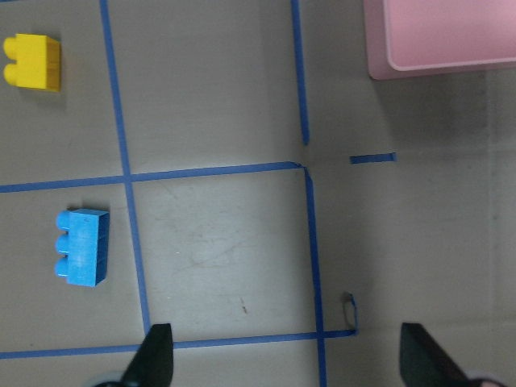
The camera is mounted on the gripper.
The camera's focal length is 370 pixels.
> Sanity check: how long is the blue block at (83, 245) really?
9.9 cm
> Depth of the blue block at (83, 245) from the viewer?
47.7 cm
